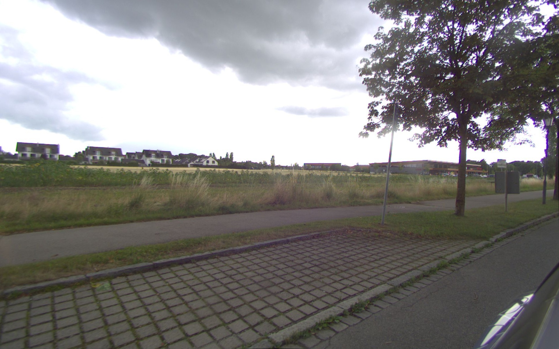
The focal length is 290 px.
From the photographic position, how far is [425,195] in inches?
639

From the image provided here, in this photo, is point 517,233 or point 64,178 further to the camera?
point 64,178

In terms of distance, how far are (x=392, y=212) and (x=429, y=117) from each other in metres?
2.99

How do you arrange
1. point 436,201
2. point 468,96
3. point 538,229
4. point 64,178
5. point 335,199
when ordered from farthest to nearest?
point 64,178, point 436,201, point 335,199, point 468,96, point 538,229

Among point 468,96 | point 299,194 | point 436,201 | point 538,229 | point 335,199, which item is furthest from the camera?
point 436,201

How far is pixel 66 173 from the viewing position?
819 inches

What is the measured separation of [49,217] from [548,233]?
11973mm

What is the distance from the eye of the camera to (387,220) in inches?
300

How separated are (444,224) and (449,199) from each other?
10.2 m

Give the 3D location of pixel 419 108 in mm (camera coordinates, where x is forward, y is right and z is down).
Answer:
(9512, 4738, -1989)

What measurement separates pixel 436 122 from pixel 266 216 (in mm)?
7039

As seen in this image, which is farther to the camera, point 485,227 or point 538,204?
point 538,204

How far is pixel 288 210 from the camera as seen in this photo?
9.15 meters

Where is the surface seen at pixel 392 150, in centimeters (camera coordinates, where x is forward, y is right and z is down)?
(734, 296, -50)

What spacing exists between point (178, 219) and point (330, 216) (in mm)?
4032

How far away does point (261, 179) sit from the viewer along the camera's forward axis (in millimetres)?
31396

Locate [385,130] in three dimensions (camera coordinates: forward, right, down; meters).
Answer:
(9.94, 3.78, -1.35)

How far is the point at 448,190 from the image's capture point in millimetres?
18481

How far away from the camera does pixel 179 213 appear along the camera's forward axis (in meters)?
7.83

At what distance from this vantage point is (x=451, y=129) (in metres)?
10.5

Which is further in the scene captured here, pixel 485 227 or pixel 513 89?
pixel 513 89

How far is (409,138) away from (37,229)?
11.1 metres

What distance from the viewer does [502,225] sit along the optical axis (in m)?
7.40
